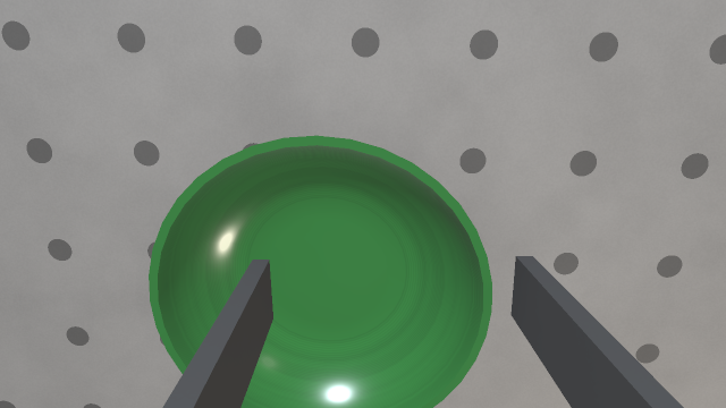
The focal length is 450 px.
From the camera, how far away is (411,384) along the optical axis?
6.96 inches

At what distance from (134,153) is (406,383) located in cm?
13.8

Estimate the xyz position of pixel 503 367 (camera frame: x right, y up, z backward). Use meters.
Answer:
(0.061, -0.072, -0.198)

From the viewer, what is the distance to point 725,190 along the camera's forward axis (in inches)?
6.74

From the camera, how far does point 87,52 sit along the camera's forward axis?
16.1cm

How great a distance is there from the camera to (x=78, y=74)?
16.3 cm

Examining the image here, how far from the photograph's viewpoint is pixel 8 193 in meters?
0.178

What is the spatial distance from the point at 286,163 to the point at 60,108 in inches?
3.51

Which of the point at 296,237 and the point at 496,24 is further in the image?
the point at 296,237

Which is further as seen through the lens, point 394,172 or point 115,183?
point 115,183

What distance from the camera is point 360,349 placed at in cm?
18.9

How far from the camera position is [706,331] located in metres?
0.190

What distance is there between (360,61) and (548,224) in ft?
0.313

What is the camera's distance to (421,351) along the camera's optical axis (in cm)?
17.9

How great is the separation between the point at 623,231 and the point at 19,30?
235 mm

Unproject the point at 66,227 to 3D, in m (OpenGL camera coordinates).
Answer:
(-0.119, -0.009, -0.182)

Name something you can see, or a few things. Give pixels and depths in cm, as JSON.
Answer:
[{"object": "bowl", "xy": [337, 273], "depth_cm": 18.1}]

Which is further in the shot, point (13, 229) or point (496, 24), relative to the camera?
point (13, 229)
